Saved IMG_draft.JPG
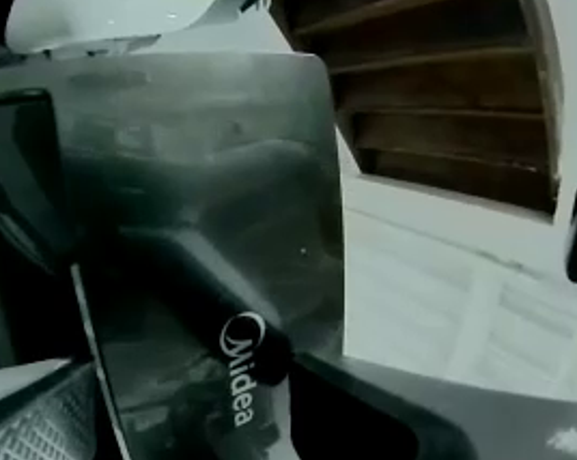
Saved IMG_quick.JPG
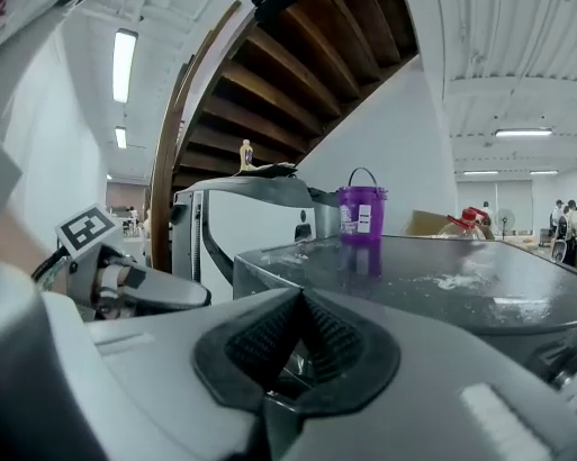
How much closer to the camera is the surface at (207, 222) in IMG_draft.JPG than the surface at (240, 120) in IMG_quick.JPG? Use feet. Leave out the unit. 3.5
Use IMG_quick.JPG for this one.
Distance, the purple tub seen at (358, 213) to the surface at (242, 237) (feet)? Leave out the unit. 1.3
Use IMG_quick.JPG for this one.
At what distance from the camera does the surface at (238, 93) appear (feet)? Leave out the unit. 3.2
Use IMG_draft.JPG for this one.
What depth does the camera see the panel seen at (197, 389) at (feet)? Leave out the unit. 0.3
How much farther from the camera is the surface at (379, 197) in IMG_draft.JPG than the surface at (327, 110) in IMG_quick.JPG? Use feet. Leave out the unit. 2.4
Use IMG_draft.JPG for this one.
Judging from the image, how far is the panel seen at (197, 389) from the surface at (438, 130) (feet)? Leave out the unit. 6.1
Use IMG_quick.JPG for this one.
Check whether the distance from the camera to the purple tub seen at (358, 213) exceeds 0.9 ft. yes
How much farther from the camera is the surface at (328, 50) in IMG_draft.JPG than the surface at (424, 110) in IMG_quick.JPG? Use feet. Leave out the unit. 2.3
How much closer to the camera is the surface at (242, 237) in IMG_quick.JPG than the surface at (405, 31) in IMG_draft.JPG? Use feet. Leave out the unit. 2.4
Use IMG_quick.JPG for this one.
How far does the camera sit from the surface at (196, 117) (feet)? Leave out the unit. 3.1
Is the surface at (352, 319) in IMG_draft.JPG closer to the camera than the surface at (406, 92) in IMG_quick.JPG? no
